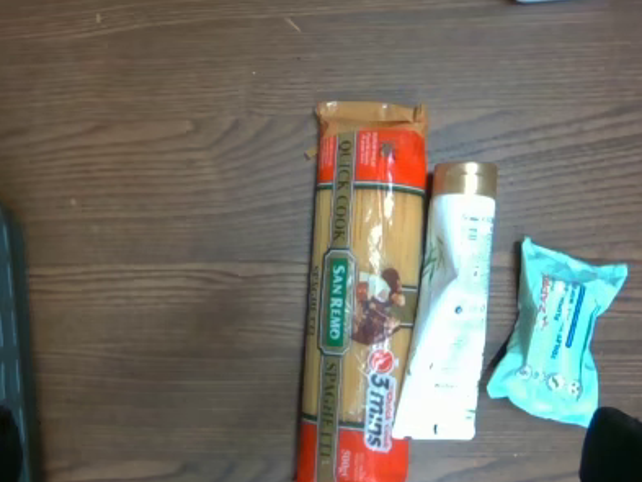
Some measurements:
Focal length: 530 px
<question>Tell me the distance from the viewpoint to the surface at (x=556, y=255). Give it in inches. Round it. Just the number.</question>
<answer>17</answer>
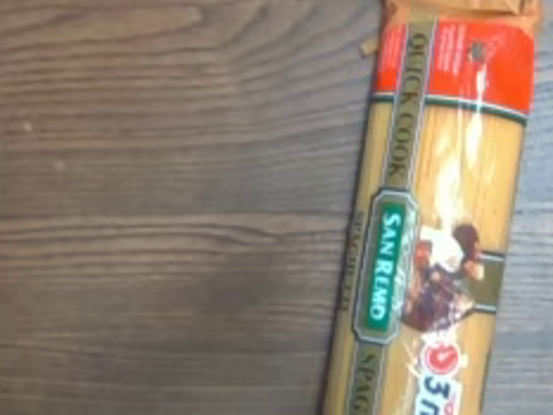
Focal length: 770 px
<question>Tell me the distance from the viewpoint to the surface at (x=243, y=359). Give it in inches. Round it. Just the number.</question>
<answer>17</answer>
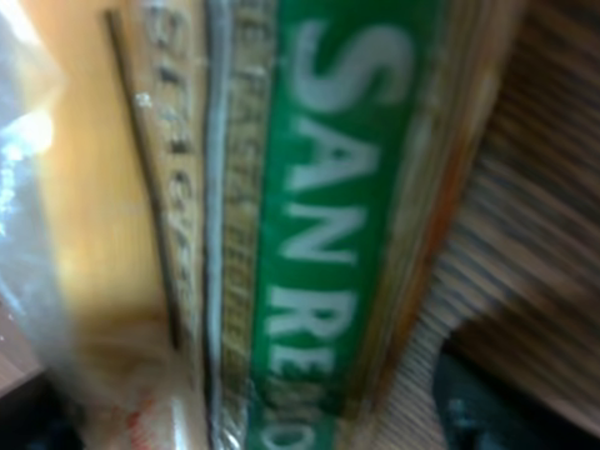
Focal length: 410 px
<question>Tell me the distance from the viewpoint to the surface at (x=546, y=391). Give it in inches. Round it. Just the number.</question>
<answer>4</answer>
